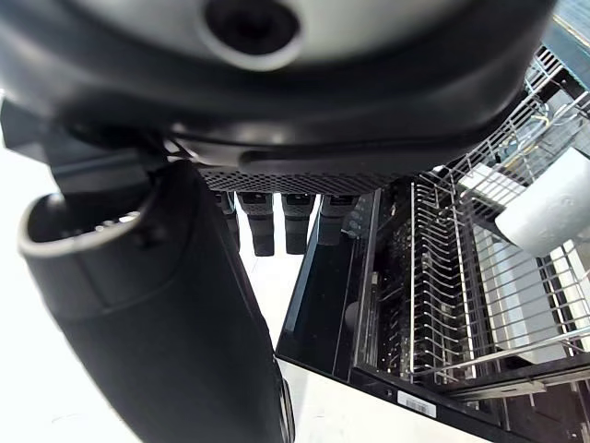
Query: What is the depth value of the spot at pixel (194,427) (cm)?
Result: It's roughly 6.1 cm from the lens.
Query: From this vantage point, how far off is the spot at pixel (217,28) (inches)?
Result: Close to 1.5 in.
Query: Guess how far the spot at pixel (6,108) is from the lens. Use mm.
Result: Its depth is about 45 mm.
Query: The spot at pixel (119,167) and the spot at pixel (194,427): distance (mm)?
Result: Estimated: 56 mm.
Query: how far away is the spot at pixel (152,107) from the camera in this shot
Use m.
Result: About 0.046 m from the camera.
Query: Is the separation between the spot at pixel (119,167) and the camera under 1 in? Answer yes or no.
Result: no
